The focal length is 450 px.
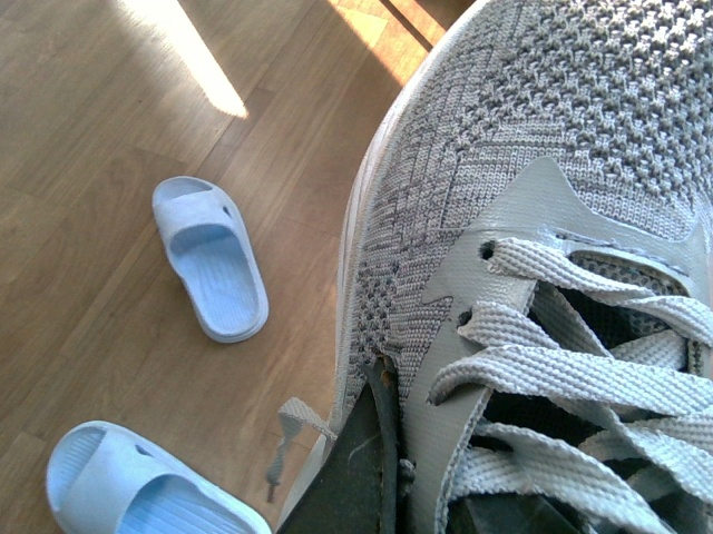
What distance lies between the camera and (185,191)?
1.851 ft

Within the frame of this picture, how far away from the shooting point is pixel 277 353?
0.500m

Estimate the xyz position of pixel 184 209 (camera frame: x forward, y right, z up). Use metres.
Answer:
(0.530, -0.205, 0.076)

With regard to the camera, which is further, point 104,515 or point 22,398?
point 22,398

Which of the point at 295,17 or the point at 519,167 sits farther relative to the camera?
the point at 295,17

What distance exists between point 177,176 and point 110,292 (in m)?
0.170

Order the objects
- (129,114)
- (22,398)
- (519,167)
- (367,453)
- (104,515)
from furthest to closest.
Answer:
1. (129,114)
2. (22,398)
3. (104,515)
4. (519,167)
5. (367,453)

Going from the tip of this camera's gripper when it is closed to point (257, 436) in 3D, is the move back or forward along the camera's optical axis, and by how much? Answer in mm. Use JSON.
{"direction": "forward", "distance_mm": 366}

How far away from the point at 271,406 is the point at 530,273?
1.459ft

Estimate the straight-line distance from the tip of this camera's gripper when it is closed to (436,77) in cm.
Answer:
7.3

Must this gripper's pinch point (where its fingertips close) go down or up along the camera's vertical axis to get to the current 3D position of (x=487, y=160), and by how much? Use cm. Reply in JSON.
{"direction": "up", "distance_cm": 4.6}

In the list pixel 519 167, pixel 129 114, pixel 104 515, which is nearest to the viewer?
pixel 519 167

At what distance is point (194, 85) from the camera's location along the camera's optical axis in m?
0.659

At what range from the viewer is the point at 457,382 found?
7.0 cm

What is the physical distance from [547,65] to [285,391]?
0.439 m

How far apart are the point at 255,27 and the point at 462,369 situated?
0.762 meters

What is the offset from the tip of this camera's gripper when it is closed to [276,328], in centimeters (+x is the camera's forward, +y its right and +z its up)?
(40.7, -10.0, -4.2)

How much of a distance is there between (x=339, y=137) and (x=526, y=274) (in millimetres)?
575

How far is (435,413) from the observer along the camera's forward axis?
0.074 metres

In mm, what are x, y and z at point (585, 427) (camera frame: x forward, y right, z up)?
(74, 38, -26)

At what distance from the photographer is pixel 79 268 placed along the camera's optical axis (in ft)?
1.825

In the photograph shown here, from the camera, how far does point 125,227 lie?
0.574m

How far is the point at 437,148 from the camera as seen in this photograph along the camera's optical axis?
0.102 meters

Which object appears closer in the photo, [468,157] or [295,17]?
[468,157]

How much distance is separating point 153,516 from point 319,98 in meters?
0.549

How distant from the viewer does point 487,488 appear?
6.1 cm

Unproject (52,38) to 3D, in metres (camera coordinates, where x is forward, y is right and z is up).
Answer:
(0.707, -0.487, 0.377)
